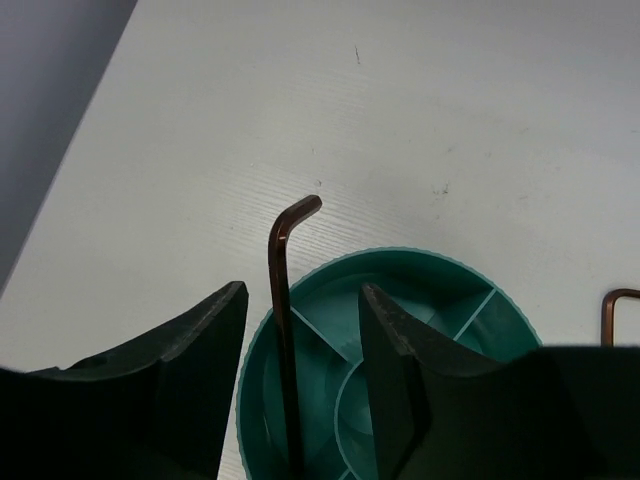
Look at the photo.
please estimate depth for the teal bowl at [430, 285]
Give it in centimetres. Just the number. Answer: 21.7
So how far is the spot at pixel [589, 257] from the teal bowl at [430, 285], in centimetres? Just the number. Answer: 15.8
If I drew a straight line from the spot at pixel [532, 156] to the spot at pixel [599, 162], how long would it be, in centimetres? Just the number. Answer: 5.3
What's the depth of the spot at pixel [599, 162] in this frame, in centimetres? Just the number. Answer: 30.4
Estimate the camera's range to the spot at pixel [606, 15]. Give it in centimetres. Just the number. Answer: 33.4
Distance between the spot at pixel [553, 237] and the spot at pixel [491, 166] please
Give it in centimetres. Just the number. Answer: 7.0
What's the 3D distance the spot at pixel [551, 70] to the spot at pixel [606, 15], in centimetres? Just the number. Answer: 7.7
